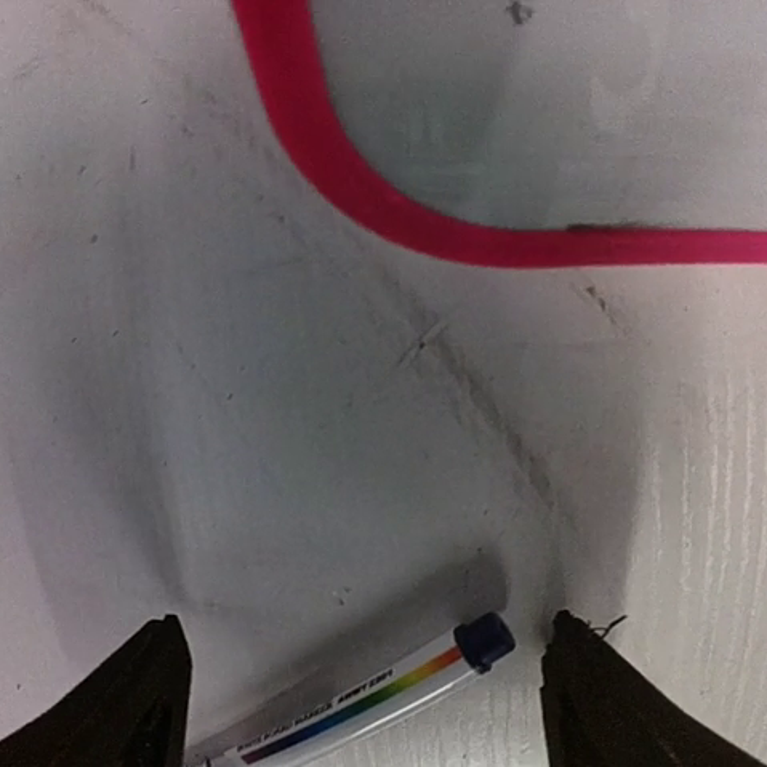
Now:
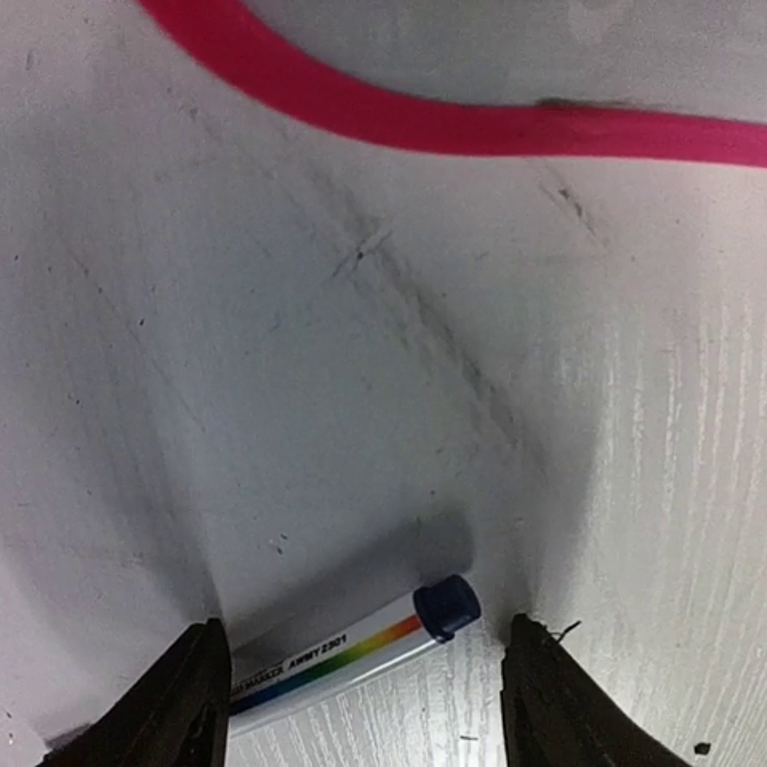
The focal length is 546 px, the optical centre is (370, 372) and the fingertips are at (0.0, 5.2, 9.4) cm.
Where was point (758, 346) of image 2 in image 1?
[761, 413]
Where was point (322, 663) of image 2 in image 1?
[369, 696]
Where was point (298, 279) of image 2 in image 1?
[369, 364]
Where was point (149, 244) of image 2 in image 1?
[240, 329]
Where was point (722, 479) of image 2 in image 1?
[735, 534]
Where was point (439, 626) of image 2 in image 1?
[478, 657]
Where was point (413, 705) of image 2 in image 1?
[454, 752]
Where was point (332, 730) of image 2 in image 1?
out of view
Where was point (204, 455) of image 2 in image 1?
[278, 515]
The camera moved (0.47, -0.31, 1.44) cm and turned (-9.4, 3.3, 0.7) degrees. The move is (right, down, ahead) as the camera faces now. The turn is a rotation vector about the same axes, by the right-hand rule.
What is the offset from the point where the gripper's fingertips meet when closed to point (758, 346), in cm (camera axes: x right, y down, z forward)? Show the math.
Match in image 1: (761, 413)
Lens distortion: too large to triangulate
Depth by eye ≈ 7.6 cm
Right of the camera ≈ 6.5 cm
Down from the camera ≈ -0.4 cm
From the fingertips = (right, down, depth) - fingertips = (6.5, -0.4, 7.6) - (0.0, 5.2, 9.4) = (6.5, -5.6, -1.8) cm
Between the fingers? no
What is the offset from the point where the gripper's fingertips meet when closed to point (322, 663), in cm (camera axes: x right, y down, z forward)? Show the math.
Match in image 1: (369, 696)
Lens distortion: too large to triangulate
Depth by eye ≈ 9.0 cm
Right of the camera ≈ -0.9 cm
Down from the camera ≈ 5.3 cm
From the fingertips = (right, down, depth) - fingertips = (-0.9, 5.3, 9.0) - (0.0, 5.2, 9.4) = (-0.9, 0.1, -0.4) cm
Between the fingers? yes
